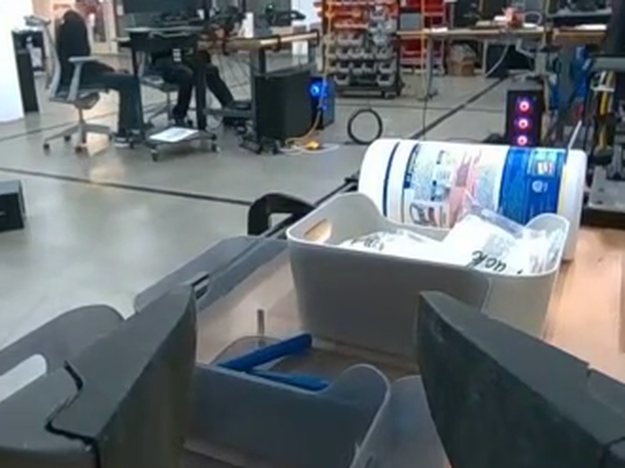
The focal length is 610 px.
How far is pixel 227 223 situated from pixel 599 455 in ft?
7.71

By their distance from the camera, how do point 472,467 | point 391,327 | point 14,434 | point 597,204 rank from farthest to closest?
point 597,204, point 391,327, point 472,467, point 14,434

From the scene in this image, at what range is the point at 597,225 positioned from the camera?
1.748ft

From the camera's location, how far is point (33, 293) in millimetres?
1981

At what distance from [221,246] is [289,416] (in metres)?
0.22

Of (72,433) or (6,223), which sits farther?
(6,223)

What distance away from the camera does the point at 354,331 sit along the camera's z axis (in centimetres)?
38.1

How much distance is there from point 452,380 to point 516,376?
0.056 feet

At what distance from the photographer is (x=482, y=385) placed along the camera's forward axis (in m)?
0.09

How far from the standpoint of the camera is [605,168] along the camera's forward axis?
0.61 meters

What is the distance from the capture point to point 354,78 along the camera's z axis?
4.33m

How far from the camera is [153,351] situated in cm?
7.8

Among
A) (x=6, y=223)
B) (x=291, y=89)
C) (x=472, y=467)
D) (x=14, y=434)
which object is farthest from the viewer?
(x=291, y=89)

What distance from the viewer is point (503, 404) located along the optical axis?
0.08m

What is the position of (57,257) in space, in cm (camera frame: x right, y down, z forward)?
(-95.1, 8.9, 219.6)

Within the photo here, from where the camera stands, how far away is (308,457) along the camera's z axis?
287mm

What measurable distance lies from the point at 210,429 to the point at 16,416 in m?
0.26

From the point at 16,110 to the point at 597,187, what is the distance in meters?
4.38

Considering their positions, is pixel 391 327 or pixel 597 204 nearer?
pixel 391 327

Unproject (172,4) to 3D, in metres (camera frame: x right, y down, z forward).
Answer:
(-0.768, -1.257, 3.236)

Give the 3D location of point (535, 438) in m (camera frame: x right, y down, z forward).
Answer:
(0.025, 0.024, 0.074)

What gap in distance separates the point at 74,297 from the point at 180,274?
164.8 centimetres
